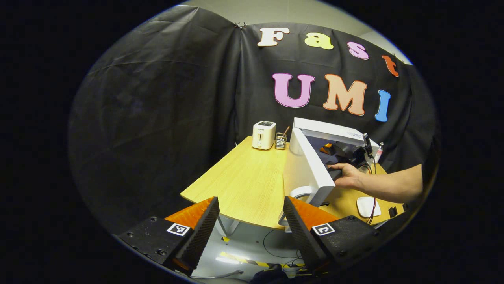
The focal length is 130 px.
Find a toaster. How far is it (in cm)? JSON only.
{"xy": [265, 127], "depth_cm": 72.4}
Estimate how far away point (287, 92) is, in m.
0.83
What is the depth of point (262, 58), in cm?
75.5
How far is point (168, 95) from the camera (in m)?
0.42
